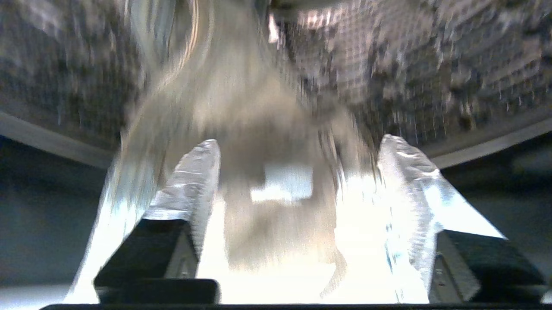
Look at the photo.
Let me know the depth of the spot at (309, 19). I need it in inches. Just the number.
19.0
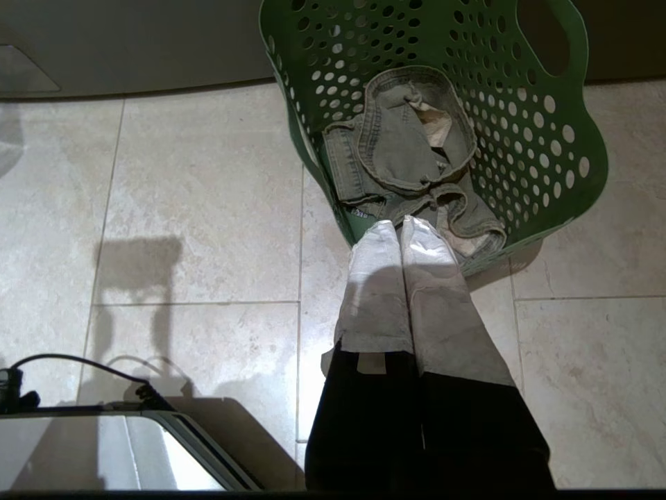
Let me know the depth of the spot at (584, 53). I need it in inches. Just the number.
15.1
